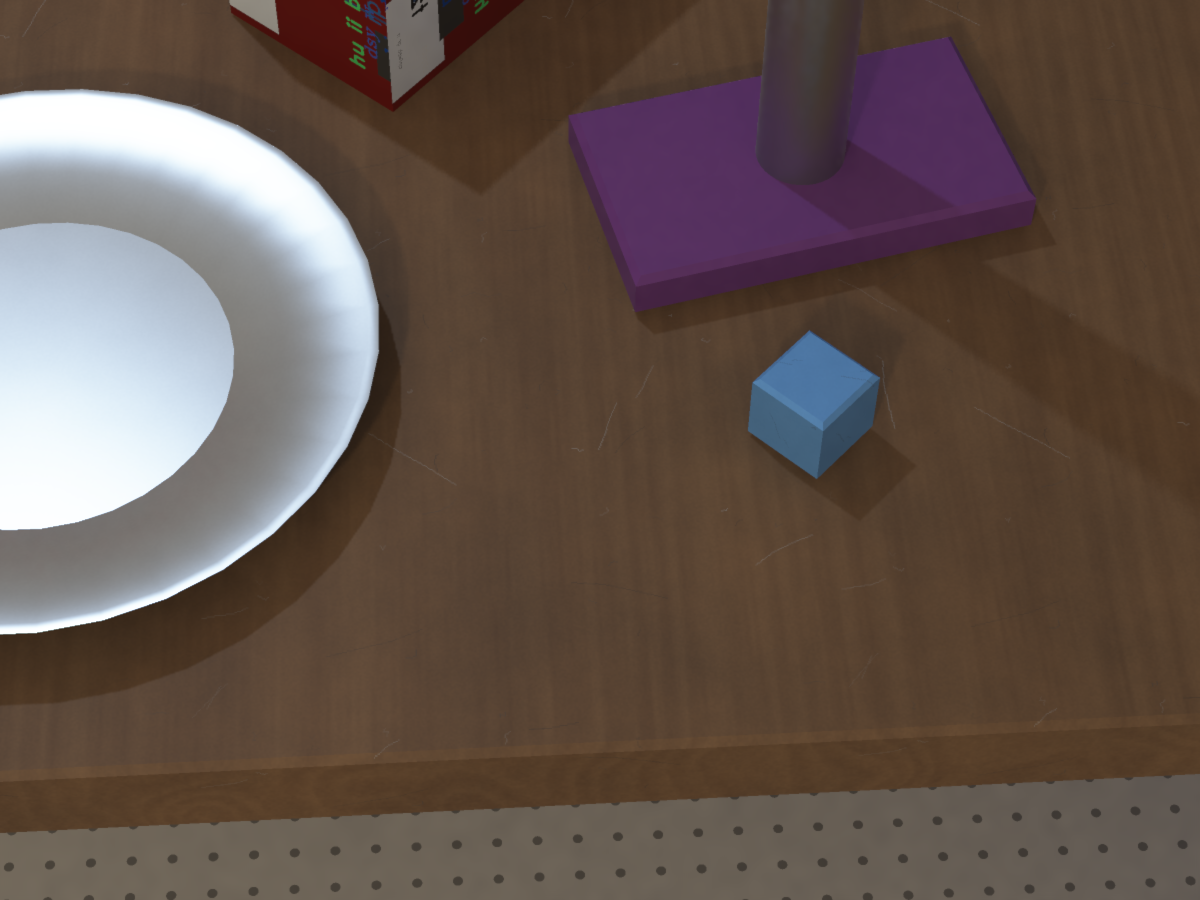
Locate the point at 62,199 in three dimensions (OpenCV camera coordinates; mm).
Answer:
(-154, -72, 749)

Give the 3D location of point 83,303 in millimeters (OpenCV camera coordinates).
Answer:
(-144, -41, 730)

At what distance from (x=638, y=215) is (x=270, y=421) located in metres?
0.121

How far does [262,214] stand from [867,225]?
0.170 m

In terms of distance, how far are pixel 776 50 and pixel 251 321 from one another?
0.531 feet

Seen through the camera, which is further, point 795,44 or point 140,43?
point 140,43

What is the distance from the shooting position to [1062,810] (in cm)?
134.6

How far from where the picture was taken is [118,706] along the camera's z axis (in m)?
0.658

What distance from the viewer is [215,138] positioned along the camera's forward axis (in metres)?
0.752

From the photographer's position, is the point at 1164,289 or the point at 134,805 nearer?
the point at 134,805

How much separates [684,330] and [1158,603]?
5.95 inches

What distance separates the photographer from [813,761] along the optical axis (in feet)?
2.177

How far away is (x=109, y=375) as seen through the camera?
715 mm

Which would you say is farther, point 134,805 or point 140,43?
point 140,43

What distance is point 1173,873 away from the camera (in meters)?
1.325

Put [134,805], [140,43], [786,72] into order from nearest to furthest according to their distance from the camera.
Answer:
[134,805], [786,72], [140,43]

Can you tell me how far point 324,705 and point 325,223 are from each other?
148 millimetres

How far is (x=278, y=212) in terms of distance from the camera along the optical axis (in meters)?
0.738

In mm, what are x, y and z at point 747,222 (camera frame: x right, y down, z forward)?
(41, -64, 736)

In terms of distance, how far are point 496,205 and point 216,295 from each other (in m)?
0.086

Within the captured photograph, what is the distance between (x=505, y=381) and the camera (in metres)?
0.721

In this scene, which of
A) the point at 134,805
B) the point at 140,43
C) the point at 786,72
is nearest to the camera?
the point at 134,805

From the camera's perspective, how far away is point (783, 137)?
732 mm
